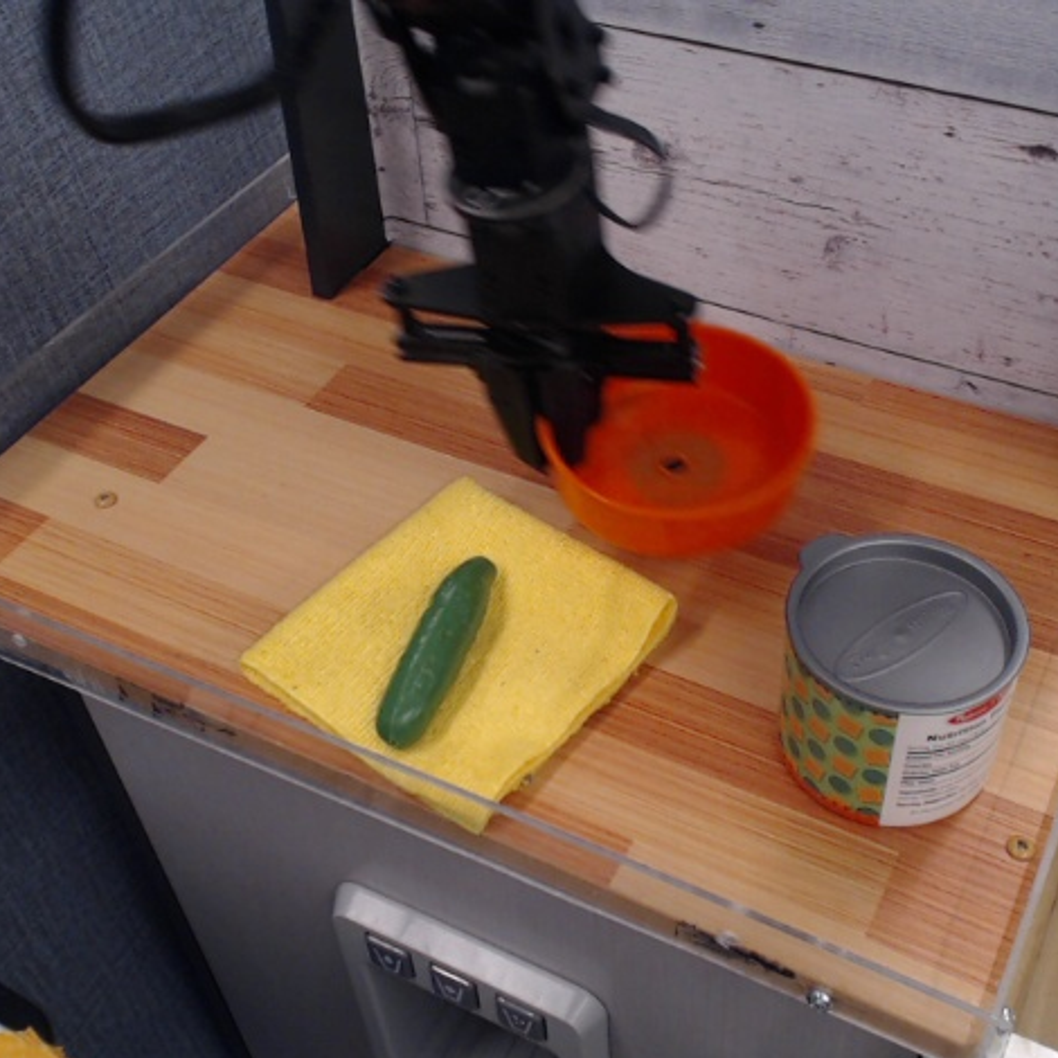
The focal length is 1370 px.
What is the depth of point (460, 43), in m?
0.380
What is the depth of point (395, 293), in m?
0.438
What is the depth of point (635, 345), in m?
0.435
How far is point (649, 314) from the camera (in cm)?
41.6
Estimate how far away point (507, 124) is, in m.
0.371
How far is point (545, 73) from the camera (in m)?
0.373
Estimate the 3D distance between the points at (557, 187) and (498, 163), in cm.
1.8
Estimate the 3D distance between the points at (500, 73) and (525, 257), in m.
0.056
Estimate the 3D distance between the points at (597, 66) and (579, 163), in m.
0.027
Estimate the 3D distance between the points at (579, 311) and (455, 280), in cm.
4.6
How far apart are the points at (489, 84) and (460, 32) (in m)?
0.043
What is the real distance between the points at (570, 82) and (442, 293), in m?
0.090
